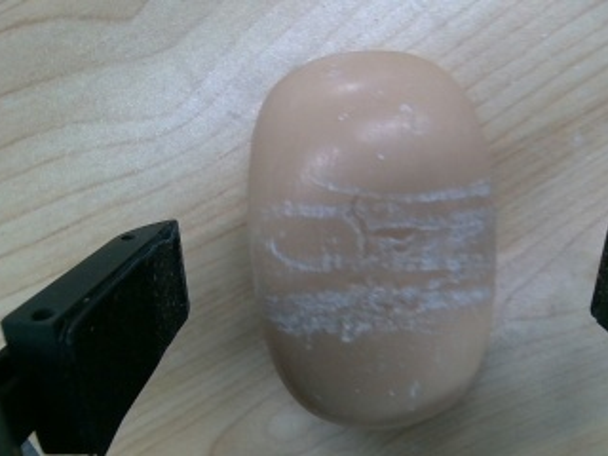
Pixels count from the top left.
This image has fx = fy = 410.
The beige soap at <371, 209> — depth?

0.085 metres

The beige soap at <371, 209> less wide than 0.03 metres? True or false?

False

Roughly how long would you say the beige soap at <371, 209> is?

0.084 metres

